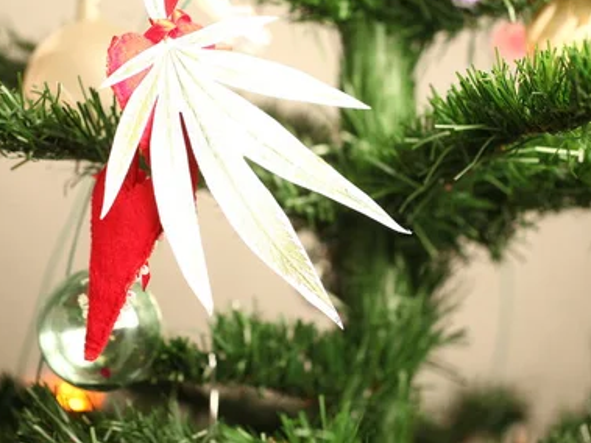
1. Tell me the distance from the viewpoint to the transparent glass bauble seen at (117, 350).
Depth: 68.5 cm.
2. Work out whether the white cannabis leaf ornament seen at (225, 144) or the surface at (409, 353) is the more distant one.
The surface at (409, 353) is more distant.
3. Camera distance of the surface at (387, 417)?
Its depth is about 74.6 cm.
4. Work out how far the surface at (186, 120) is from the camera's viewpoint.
The surface at (186, 120) sits about 61.6 cm away.
